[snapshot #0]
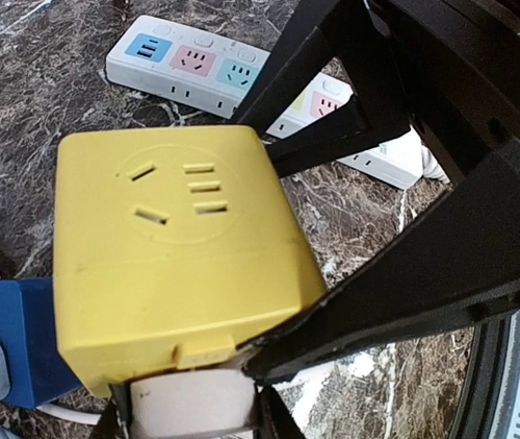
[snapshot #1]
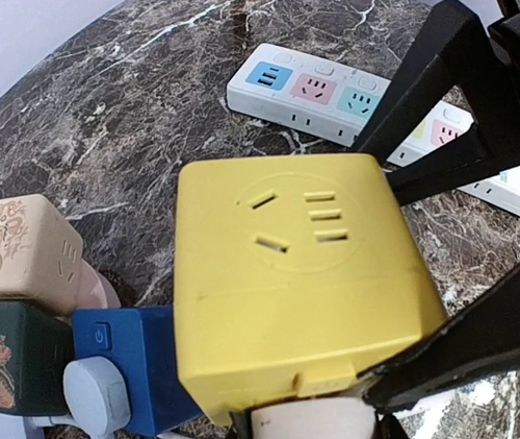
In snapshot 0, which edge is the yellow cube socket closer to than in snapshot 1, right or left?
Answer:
left
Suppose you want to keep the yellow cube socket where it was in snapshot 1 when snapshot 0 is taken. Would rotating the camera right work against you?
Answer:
yes
